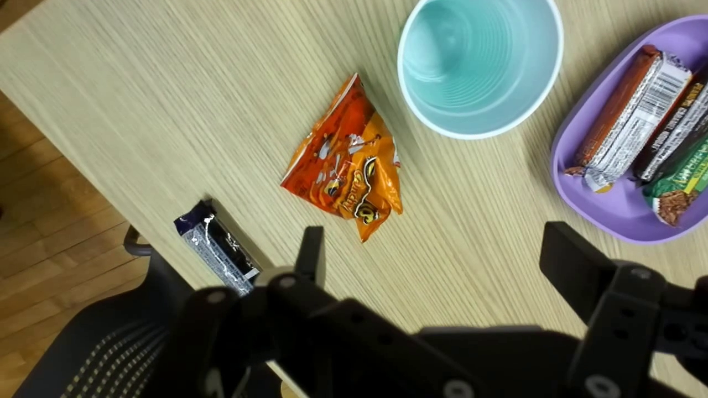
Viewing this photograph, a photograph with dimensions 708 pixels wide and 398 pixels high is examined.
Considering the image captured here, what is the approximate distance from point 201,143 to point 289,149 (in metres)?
0.08

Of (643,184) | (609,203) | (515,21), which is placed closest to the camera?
(515,21)

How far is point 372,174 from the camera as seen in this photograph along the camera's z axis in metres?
0.31

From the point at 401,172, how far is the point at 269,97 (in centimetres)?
13.6

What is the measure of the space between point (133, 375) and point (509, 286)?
0.53 m

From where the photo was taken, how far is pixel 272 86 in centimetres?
33.8

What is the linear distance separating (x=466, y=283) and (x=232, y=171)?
0.27 meters

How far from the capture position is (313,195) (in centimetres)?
33.5

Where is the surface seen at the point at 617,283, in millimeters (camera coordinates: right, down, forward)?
(68, 23, 105)

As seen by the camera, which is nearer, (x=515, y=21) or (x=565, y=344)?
(x=565, y=344)

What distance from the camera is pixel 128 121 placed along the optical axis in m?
0.34

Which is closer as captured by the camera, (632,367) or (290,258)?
(632,367)

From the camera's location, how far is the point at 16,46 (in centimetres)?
31.4

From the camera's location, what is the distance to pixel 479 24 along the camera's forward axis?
299mm

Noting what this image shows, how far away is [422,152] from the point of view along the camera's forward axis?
1.213 ft

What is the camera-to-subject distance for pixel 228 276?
386mm

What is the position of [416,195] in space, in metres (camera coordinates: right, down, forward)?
(0.056, 0.002, 0.388)

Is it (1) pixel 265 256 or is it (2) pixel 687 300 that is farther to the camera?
(1) pixel 265 256

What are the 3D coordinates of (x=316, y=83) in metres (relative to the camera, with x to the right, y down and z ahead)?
(-0.034, -0.093, 0.338)

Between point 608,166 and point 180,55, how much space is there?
372 mm

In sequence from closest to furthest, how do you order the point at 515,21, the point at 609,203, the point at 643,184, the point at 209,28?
1. the point at 515,21
2. the point at 209,28
3. the point at 643,184
4. the point at 609,203

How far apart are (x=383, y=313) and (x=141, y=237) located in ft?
2.36

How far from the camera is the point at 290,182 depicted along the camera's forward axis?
1.171 feet
